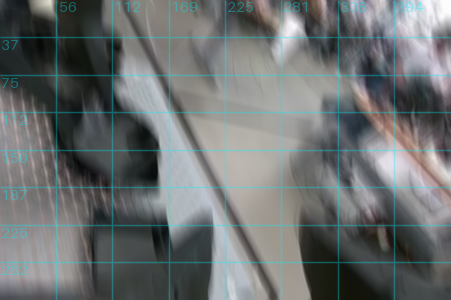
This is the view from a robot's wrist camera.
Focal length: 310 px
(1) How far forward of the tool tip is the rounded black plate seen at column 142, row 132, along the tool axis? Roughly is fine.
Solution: approx. 0.18 m
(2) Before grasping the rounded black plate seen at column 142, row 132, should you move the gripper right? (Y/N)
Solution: N
